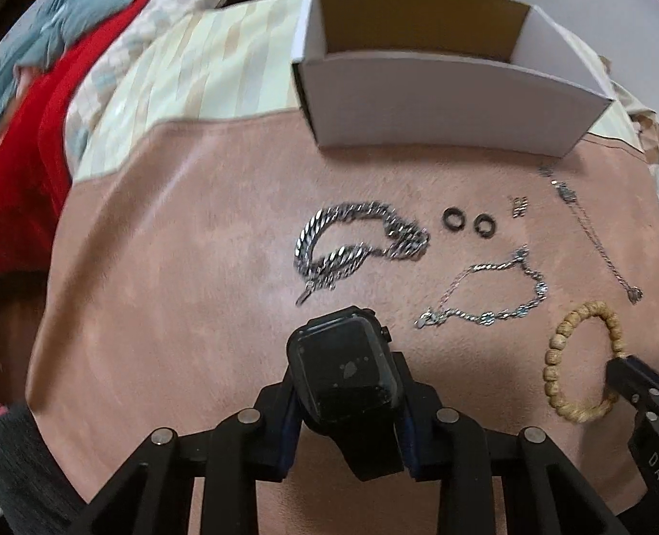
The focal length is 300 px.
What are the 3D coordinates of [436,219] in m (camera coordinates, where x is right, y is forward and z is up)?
(0.059, 0.153, 0.027)

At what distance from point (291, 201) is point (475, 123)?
0.386 ft

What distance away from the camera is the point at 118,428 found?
0.142 meters

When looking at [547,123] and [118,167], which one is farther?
[118,167]

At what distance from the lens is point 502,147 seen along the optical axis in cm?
15.9

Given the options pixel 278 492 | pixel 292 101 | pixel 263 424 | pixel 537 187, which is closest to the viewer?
pixel 263 424

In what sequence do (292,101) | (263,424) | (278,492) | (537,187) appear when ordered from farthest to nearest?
(292,101) → (537,187) → (278,492) → (263,424)

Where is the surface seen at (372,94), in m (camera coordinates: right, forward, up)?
(0.020, 0.128, 0.087)

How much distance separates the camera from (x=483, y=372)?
130 millimetres

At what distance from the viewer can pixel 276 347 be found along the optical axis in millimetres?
146

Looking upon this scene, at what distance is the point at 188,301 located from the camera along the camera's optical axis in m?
0.158

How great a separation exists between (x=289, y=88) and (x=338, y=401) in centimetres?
21.1

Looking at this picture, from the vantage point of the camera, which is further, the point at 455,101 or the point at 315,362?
the point at 455,101

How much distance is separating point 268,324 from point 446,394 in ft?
0.325

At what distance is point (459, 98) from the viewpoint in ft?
0.406

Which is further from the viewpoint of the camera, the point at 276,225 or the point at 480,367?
the point at 276,225

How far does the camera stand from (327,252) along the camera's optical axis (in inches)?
6.13

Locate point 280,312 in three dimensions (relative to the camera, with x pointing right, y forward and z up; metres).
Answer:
(-0.025, 0.150, -0.023)

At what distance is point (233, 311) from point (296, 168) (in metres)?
0.092

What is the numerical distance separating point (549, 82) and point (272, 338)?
0.200 metres

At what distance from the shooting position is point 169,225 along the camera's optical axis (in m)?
0.172

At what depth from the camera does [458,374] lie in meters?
0.131

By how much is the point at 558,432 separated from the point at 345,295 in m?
0.153
